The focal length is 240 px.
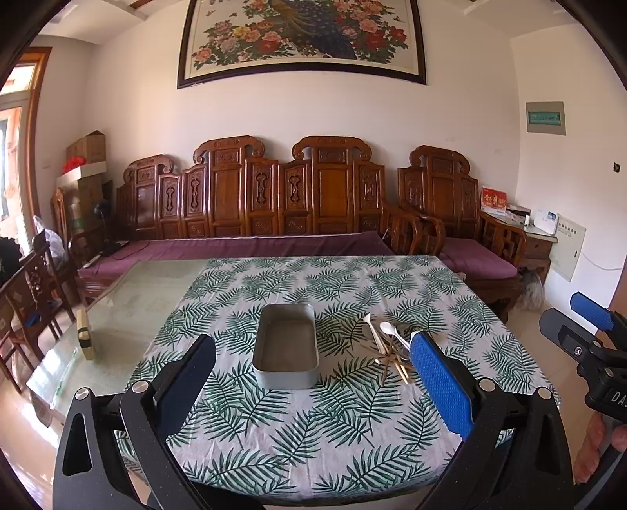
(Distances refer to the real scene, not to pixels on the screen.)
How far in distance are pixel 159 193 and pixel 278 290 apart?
1.428m

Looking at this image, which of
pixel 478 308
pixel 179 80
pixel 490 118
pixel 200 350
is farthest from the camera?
pixel 490 118

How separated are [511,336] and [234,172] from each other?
1678mm

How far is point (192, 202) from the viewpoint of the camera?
150.2 cm

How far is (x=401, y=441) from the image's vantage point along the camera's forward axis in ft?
0.974

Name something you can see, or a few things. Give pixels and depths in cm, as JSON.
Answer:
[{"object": "leaf-print cloth", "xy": [298, 424], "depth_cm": 34.0}, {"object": "empty tin", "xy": [286, 347], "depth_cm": 50.9}]

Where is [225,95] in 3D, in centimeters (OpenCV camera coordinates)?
(-60.8, -118.8, 128.0)

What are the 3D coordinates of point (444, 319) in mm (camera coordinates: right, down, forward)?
(359, 144, 580)

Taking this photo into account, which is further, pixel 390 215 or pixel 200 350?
pixel 390 215

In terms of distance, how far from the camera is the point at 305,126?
1406mm

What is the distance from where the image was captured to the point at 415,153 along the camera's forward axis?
1.440 m

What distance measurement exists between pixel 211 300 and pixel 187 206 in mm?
1149

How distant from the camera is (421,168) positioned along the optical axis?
1.466 meters

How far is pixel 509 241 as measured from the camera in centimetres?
117.6

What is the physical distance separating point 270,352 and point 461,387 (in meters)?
0.469

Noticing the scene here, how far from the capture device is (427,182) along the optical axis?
4.872 feet

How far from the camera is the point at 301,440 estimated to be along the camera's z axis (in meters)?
0.311

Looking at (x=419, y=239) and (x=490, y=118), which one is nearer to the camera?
(x=419, y=239)
